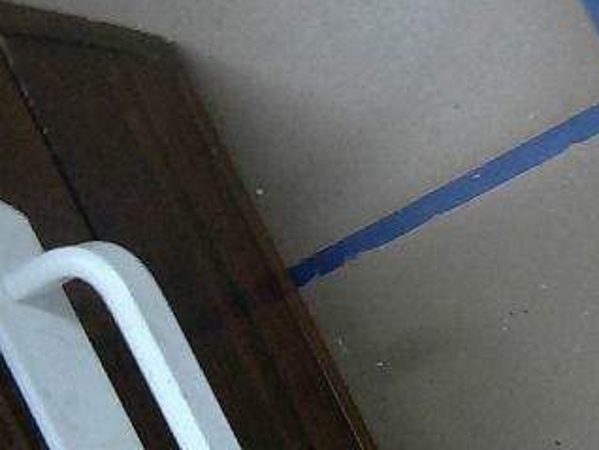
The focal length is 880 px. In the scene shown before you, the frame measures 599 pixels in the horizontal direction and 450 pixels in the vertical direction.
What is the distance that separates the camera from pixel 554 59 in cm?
32.1

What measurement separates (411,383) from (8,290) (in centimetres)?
18.7

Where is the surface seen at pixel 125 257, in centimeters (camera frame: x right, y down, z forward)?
(-4.2, 0.8, 21.3)

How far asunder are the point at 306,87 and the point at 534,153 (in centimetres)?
9.5

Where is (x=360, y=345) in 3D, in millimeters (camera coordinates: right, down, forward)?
(25, 50, 359)

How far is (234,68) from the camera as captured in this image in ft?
1.21

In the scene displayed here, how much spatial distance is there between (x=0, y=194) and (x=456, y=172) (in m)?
0.17

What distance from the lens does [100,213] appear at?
273mm

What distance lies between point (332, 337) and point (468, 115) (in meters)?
0.11

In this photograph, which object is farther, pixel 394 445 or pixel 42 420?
pixel 394 445

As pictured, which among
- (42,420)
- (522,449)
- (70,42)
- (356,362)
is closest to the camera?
(42,420)

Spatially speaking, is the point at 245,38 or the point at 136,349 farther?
the point at 245,38

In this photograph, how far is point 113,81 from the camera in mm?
319

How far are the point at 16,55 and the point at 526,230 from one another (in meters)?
0.19

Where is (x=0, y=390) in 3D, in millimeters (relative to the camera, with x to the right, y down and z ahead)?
(-68, 38, 203)

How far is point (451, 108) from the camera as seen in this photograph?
33.7cm

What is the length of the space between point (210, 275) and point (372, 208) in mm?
77

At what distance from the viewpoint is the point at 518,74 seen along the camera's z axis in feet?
1.07

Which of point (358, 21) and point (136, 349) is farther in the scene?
point (358, 21)

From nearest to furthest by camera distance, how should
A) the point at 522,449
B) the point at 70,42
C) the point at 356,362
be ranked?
the point at 70,42
the point at 522,449
the point at 356,362

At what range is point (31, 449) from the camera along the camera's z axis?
7.96 inches

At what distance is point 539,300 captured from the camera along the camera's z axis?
33.0cm

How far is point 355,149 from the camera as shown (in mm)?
353
